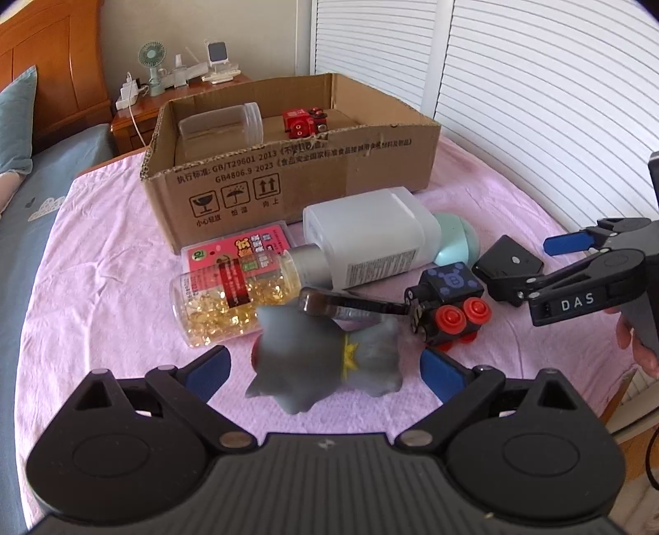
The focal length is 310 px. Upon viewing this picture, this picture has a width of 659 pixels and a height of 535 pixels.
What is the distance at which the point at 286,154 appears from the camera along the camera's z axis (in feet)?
0.670

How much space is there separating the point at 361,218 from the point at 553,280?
13.3 cm

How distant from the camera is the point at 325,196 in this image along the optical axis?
246 millimetres

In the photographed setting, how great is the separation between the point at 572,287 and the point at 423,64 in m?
0.726

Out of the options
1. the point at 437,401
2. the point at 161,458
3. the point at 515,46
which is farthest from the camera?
the point at 515,46

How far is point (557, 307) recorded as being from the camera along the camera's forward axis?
13.8 cm

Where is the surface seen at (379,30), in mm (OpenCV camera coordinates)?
(160, -724, 676)

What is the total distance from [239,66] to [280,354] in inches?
51.96

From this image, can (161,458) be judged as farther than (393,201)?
No

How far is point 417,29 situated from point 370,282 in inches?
29.04

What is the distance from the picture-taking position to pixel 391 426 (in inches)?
5.93

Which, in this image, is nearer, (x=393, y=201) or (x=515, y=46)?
(x=393, y=201)

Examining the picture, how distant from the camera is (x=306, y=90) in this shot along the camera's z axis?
0.391 meters

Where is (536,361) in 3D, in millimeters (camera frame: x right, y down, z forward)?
(148, 60, 172)

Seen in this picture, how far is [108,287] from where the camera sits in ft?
0.673

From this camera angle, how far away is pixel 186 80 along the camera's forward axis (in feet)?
2.782

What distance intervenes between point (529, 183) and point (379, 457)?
23.43 inches

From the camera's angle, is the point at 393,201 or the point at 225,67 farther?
the point at 225,67

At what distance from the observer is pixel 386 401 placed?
160 mm

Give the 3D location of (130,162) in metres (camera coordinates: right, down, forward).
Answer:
(-0.270, -0.158, 0.341)

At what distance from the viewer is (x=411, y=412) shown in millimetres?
156

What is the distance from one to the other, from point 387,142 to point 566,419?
0.751 ft

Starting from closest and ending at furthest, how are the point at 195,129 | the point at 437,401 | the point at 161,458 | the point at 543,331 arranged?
the point at 161,458 < the point at 437,401 < the point at 543,331 < the point at 195,129
